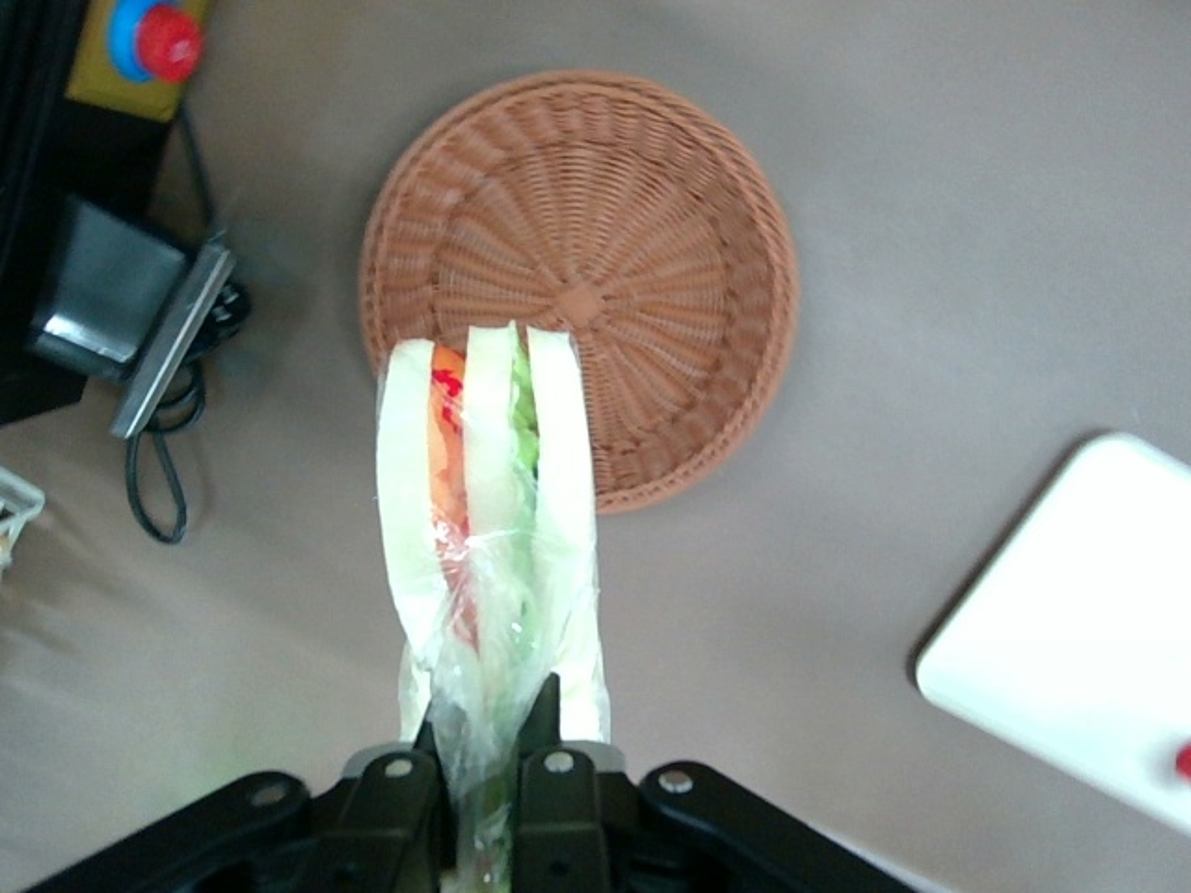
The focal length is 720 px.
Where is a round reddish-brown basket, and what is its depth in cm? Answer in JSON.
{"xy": [581, 203], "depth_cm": 50.1}
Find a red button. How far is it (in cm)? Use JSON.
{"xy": [168, 32], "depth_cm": 42.5}
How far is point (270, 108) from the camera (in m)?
0.504
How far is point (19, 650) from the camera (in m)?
0.645
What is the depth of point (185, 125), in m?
0.508
